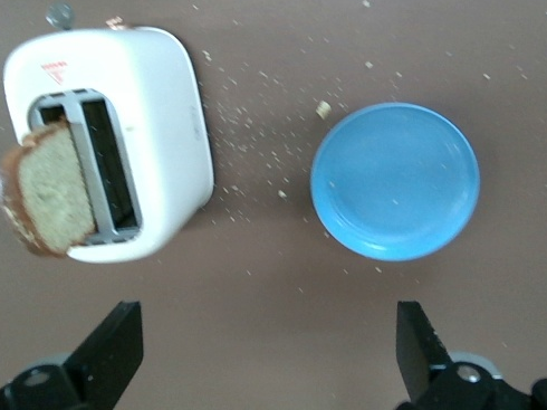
**Question:** Would a gripper nudging the toaster straight to the image's closest side edge push it right or left?
**Answer:** left

**Question:** Stitching this image onto the right end of a panorama, would the blue plate at (395,180) sit nearer the stitch line than the far edge?
**Answer:** no

**Question:** Which edge of the toaster, right or left as the camera sees it, should a person grab to hold it at the end farthest from the gripper?
**Answer:** left

